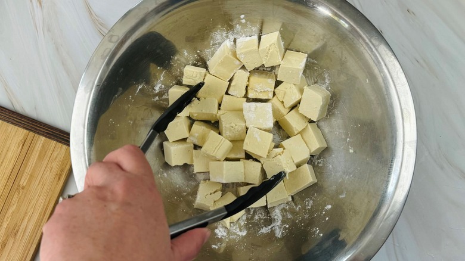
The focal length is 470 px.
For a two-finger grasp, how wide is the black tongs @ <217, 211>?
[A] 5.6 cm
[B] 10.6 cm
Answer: B
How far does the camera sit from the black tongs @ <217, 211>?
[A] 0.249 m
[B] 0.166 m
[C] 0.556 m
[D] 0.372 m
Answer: D
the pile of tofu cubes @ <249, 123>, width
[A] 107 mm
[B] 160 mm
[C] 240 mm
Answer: B
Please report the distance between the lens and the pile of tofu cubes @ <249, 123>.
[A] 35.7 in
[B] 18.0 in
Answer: B
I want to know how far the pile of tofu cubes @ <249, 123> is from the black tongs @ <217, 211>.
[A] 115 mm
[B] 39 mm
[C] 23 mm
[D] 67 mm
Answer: A
